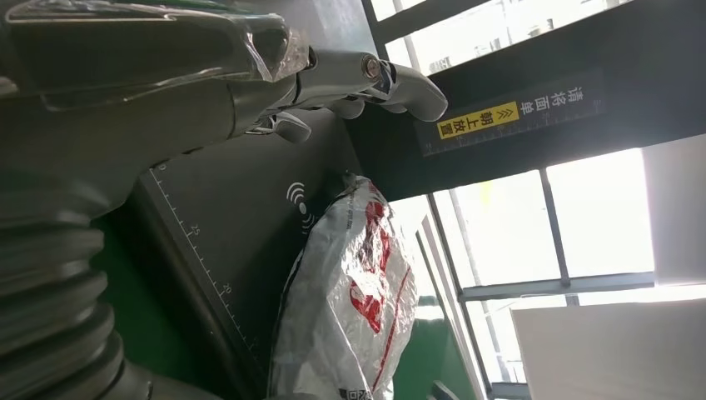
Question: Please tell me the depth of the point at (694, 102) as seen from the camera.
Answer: About 32.8 centimeters

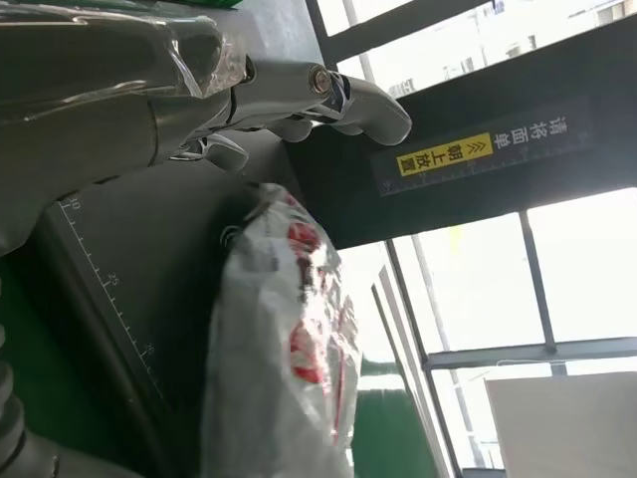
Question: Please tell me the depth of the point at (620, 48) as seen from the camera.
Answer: About 34.9 centimeters

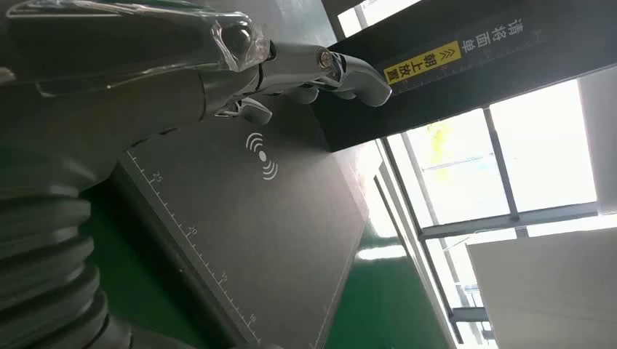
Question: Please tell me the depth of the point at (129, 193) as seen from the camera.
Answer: About 20.1 centimeters

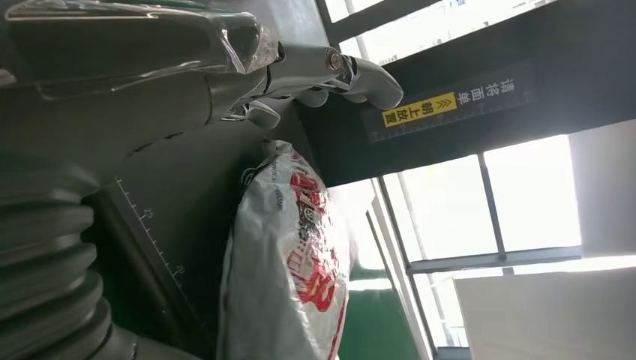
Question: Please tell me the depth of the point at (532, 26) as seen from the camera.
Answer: About 32.8 centimeters

